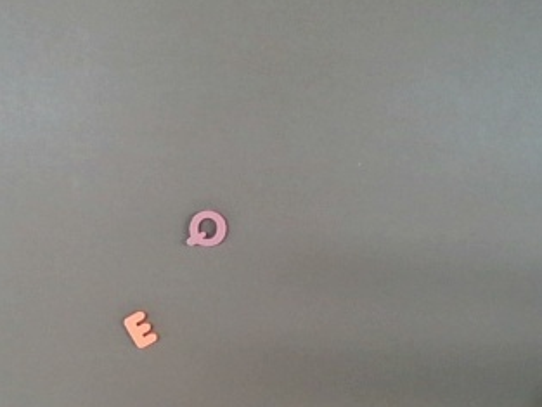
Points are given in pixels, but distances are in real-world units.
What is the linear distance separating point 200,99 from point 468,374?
1.177ft

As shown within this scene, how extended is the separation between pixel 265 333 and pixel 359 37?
10.87 inches

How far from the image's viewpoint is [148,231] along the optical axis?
0.604 meters

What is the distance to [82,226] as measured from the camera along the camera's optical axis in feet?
1.955

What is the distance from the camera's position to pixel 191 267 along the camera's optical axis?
24.07 inches

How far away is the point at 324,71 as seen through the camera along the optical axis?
0.618m

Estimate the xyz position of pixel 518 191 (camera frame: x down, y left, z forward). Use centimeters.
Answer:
(-0.9, -22.0, 64.8)

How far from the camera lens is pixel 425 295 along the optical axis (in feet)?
2.107

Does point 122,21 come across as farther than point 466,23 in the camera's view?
No

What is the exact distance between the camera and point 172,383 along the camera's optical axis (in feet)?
2.017

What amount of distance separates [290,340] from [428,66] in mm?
273

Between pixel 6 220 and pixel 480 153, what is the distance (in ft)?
1.418

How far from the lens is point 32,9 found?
1.904 feet

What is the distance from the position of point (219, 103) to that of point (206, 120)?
0.018m

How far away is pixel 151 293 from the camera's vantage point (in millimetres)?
608

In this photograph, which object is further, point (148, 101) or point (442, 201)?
point (442, 201)

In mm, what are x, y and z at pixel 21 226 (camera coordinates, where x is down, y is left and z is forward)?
(19, 227, 588)

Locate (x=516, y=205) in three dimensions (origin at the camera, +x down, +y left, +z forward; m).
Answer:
(0.004, -0.219, 0.649)

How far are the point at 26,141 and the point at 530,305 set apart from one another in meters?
0.487

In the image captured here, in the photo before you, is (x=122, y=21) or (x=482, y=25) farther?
(x=482, y=25)

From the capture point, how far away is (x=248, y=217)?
2.021 ft
